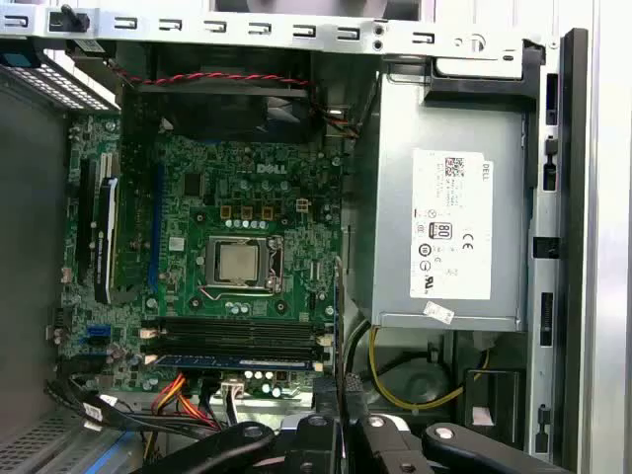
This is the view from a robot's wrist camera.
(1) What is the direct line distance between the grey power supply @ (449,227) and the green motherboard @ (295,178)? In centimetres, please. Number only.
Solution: 17.3
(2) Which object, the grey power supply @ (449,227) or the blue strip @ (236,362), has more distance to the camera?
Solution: blue strip
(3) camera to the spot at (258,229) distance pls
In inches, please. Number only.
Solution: 13.5
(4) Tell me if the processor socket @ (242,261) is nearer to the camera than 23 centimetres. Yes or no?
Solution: no
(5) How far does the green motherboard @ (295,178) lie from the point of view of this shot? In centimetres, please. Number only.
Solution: 34.6
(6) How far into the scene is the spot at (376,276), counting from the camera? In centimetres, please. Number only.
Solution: 20.5
